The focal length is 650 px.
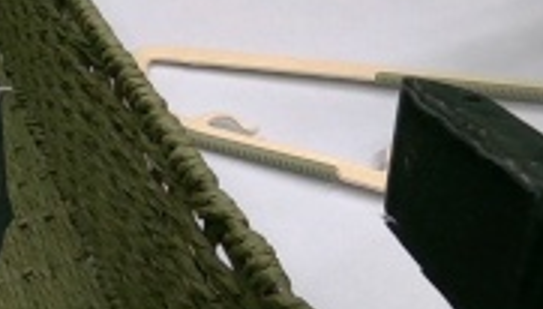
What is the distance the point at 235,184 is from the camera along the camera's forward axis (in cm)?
30.9

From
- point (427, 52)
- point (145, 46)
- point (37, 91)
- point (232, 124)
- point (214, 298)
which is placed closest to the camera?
point (214, 298)

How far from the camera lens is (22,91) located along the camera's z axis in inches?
11.97

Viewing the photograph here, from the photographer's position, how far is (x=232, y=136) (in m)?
0.323

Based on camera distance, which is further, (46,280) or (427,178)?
(46,280)

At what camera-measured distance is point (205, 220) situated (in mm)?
147

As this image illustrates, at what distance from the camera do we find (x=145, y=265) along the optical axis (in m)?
0.196

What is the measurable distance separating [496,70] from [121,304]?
26.6cm

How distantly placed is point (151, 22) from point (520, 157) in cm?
33.0

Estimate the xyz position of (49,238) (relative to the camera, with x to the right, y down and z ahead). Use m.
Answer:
(-0.092, 0.035, 0.259)

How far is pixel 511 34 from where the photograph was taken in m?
0.429

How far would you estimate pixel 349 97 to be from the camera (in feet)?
1.196

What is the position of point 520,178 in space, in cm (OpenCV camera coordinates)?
(2.9, 0.3, 8.3)

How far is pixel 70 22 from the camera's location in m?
0.195

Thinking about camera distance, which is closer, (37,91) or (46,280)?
(46,280)

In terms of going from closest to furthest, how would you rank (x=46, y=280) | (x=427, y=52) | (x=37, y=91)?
(x=46, y=280) → (x=37, y=91) → (x=427, y=52)

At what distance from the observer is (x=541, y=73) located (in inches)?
15.96

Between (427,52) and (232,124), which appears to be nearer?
(232,124)

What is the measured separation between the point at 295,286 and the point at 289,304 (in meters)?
0.152

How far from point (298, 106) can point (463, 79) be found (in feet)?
0.328

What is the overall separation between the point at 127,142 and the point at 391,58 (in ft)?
0.813

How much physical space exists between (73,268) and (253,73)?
0.534 ft

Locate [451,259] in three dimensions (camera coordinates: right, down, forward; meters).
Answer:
(0.024, 0.015, 0.097)
